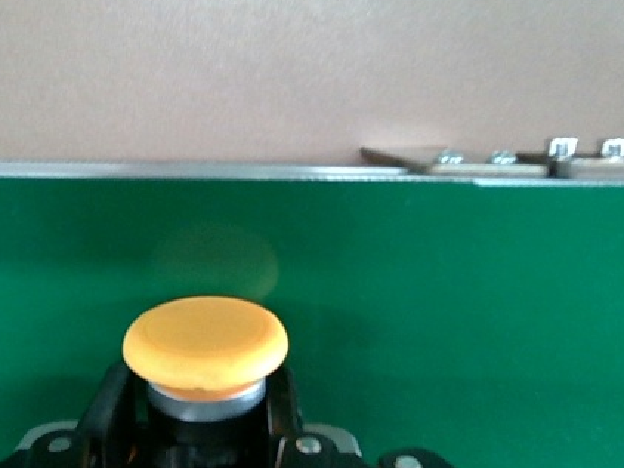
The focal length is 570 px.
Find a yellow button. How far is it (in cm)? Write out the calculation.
Pixel: (201, 347)
Edge pixels: (123, 348), (287, 348)
Size in pixels = 287 - 123 = 164 px
True size ~ 4.0 cm
Depth = focal length * true size / size in pixels = 570 * 4.0 / 164 = 13.9 cm
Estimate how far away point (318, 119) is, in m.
0.214
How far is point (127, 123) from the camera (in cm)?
21.4
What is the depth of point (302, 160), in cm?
21.7
